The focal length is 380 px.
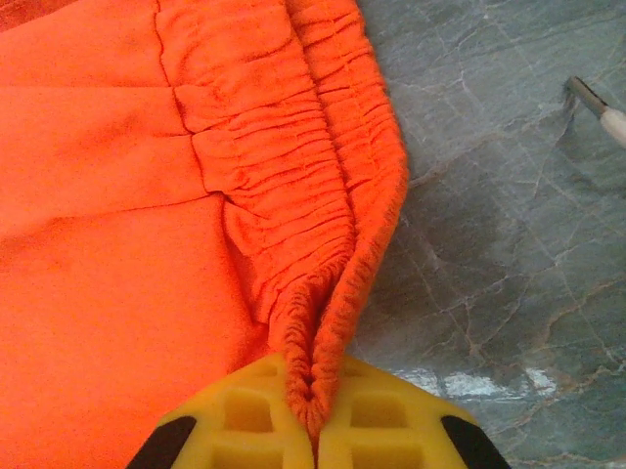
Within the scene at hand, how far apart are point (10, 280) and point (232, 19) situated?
0.399 feet

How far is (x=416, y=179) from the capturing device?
116 mm

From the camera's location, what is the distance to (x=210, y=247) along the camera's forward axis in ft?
0.405

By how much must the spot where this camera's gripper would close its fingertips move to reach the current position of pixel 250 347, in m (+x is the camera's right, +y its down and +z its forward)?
(-0.022, 0.002, 0.030)

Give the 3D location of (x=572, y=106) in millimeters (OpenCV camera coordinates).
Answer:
(69, -33, 102)

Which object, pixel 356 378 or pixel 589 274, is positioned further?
pixel 589 274

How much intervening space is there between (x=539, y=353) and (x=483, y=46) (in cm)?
9.0

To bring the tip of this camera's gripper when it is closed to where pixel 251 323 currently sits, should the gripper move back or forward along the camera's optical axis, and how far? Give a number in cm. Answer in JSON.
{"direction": "forward", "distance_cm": 3.0}

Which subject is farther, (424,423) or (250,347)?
(250,347)

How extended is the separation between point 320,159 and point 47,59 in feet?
0.335

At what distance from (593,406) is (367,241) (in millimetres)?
80

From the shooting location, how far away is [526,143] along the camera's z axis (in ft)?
0.348

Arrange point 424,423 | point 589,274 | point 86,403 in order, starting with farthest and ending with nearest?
point 86,403 > point 589,274 > point 424,423

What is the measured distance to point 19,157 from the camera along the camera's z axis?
133mm

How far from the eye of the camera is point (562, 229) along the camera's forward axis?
0.105 metres

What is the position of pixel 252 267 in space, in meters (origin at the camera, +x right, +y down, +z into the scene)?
(-0.021, 0.012, 0.123)

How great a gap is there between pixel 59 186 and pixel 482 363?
151 mm

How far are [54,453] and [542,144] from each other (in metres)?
0.197

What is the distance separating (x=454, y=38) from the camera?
0.358 feet

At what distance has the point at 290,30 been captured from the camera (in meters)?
0.114

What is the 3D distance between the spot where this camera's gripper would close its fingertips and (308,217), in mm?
46

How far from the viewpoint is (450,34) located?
109 millimetres

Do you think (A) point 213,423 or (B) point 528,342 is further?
(B) point 528,342

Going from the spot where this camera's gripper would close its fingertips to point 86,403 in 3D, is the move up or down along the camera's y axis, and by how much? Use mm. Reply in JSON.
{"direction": "down", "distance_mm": 27}

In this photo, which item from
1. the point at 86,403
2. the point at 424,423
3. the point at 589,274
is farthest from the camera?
the point at 86,403

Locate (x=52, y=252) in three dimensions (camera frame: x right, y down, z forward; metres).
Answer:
(-0.094, 0.008, 0.135)

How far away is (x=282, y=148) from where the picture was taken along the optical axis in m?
0.118
